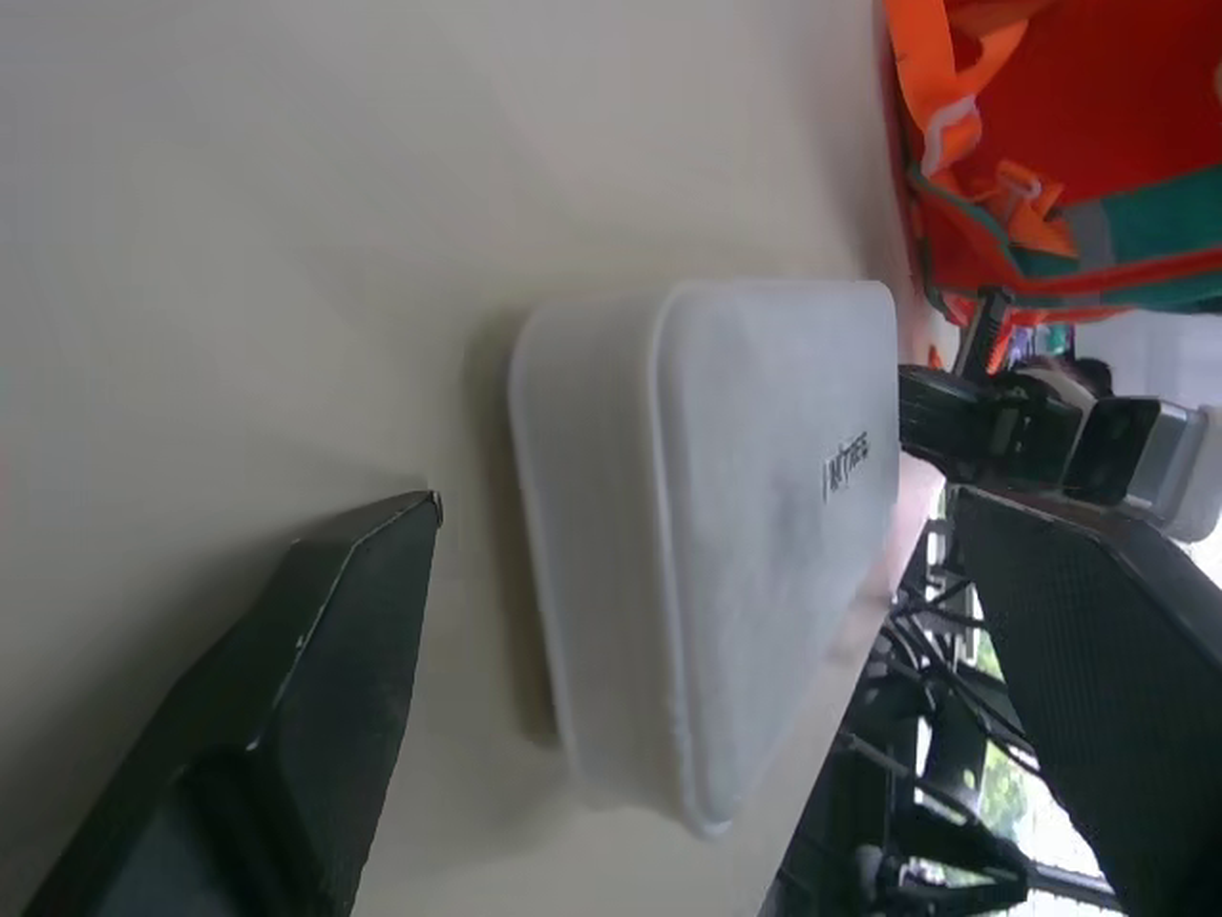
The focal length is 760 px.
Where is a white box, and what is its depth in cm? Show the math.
Pixel: (707, 428)
Endpoints: (701, 284), (712, 834)
Size in the image = √((712 − 701)² + (834 − 284)²) = 550 px
True size ≈ 7.5 cm
Distance = focal length × true size ÷ size in the image = 760 × 7.5 ÷ 550 = 10.4 cm
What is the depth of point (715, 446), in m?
0.10
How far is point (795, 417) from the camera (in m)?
0.13
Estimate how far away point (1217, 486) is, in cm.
27.5
